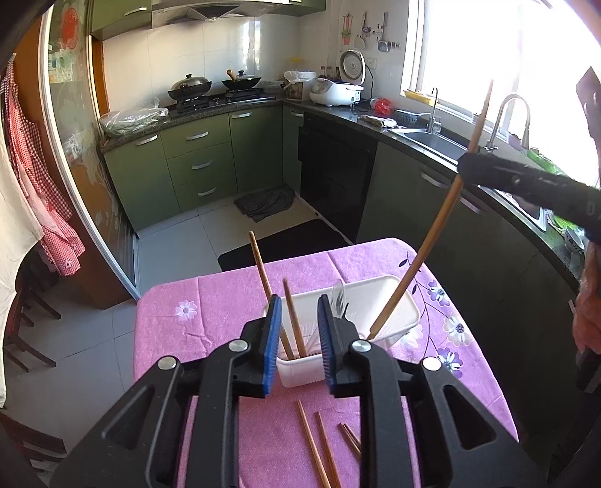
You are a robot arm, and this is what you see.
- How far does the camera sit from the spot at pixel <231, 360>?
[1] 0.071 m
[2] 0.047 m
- 1
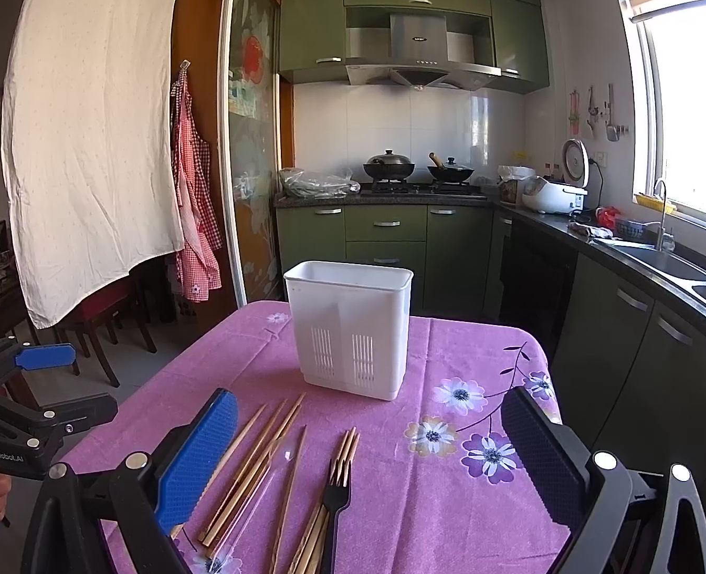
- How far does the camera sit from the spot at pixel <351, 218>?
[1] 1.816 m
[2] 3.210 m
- 1
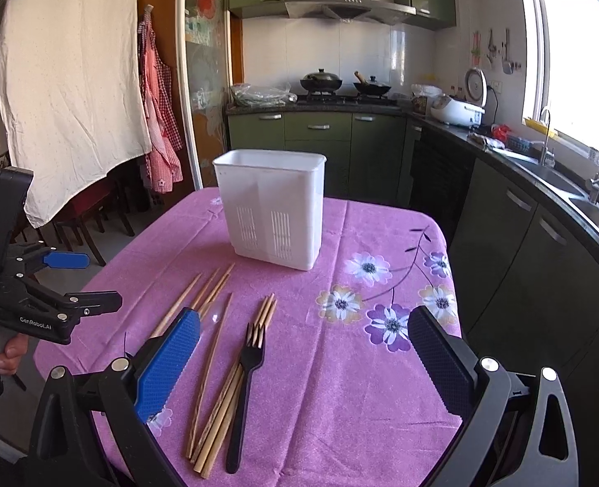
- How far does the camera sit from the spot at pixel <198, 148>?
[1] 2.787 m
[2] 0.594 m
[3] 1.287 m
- 3
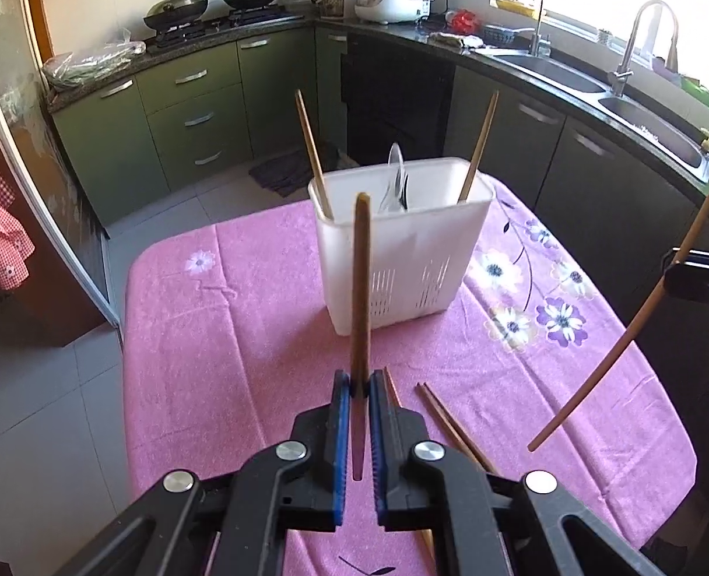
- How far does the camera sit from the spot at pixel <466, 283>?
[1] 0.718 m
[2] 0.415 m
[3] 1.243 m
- 2
